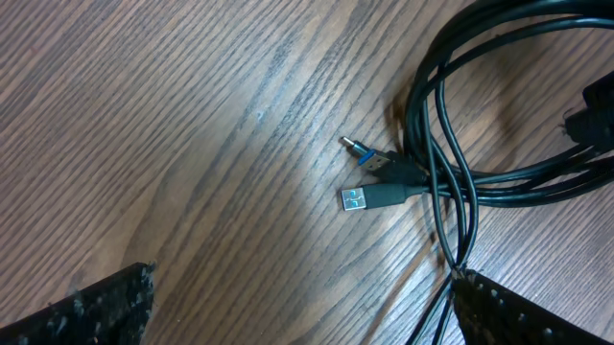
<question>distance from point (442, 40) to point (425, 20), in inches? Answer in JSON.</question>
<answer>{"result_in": 2.3}</answer>
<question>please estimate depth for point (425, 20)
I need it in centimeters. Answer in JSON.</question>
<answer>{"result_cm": 19.4}</answer>
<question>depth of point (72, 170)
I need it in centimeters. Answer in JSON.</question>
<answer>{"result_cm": 18.1}</answer>
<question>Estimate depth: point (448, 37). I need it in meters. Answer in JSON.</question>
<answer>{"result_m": 0.143}</answer>
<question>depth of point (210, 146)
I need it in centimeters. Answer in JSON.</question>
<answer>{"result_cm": 18.7}</answer>
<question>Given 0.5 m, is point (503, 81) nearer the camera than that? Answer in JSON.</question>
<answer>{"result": true}</answer>
